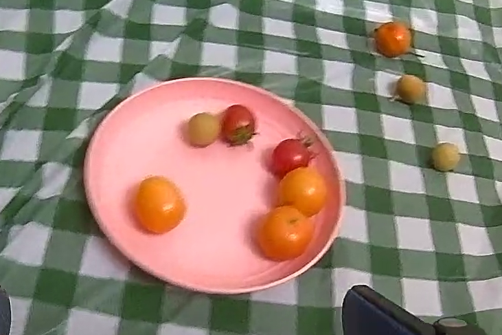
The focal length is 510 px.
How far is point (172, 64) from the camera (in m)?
0.474
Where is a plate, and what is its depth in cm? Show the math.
Location: (125, 153)
Edges: (86, 151), (340, 220)
Size in the image = sqrt((340 - 86)**2 + (220 - 151)**2) = 263 px
Real size ~ 19.7 cm
Depth = focal length * real size / size in the image = 510 * 19.7 / 263 = 38.2 cm
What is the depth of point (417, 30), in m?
0.543
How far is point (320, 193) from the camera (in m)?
0.371
